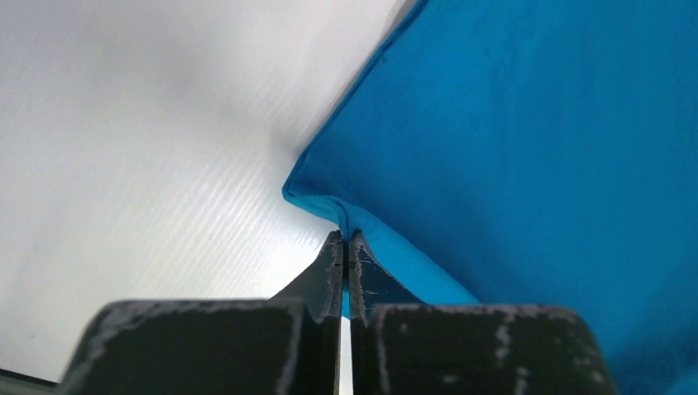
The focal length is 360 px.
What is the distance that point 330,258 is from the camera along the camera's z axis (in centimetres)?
11.0

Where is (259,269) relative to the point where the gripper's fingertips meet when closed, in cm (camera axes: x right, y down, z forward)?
(-5.8, 2.7, 7.9)

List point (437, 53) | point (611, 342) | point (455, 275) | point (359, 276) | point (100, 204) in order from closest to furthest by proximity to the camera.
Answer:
point (359, 276) < point (100, 204) < point (437, 53) < point (455, 275) < point (611, 342)

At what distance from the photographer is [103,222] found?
0.196 m

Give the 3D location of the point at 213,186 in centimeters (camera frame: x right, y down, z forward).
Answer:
(-8.1, -0.7, 20.7)

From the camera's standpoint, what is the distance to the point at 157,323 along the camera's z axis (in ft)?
0.110

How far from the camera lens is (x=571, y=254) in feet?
0.987

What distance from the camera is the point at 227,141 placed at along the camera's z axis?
20.2 centimetres

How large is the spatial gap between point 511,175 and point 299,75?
16.8 cm

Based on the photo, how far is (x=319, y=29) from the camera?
0.199 metres

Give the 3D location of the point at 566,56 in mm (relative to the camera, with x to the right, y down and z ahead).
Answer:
(150, -99, 245)

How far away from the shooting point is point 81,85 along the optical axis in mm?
176

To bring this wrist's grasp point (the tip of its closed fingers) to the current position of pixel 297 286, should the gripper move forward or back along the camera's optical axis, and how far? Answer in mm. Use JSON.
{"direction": "back", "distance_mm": 60}

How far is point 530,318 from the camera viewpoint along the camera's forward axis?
0.111ft

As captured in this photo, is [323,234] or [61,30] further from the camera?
[323,234]

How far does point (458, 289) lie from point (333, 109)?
166mm

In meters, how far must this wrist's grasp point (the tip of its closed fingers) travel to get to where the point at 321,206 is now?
0.074

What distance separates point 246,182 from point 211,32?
0.271 ft

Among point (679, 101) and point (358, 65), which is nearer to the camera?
point (358, 65)

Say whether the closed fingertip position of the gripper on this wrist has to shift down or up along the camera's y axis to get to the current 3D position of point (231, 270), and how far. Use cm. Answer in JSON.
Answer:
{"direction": "down", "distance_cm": 2.7}

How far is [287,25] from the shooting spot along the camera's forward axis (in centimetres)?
19.4

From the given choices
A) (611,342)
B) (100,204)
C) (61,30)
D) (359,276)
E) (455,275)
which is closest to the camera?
(359,276)

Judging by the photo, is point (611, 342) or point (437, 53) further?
point (611, 342)

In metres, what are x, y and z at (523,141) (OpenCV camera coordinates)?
(0.124, -0.041, 0.255)

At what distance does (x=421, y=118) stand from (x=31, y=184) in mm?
221

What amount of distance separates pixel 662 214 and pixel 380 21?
0.310m

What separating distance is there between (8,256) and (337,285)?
0.671 feet
